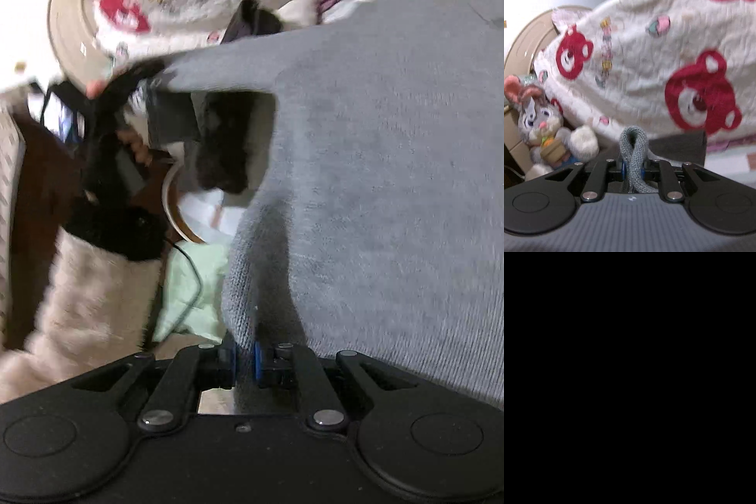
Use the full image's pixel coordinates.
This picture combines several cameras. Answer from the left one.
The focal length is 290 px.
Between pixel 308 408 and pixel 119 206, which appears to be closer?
pixel 308 408

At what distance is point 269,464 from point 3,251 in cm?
81.2

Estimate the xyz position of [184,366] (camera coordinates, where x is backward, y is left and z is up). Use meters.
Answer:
(-0.081, 0.020, -0.034)

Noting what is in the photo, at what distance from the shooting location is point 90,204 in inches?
11.67

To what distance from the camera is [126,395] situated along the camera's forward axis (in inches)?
2.45

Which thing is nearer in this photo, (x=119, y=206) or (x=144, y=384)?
(x=144, y=384)

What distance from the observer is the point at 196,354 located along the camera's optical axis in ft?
0.297

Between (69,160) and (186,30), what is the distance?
47.8cm

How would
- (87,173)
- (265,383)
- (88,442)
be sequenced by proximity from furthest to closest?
1. (87,173)
2. (265,383)
3. (88,442)

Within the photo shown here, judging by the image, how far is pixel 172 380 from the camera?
0.071 m

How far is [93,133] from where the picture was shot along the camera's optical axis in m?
0.271

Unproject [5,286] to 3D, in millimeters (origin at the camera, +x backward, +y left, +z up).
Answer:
(-556, 656, -80)

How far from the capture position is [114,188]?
0.987ft

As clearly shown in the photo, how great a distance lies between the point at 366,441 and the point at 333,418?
1.0 centimetres

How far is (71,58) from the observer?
90.8cm

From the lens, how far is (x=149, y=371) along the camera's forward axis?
0.265 feet
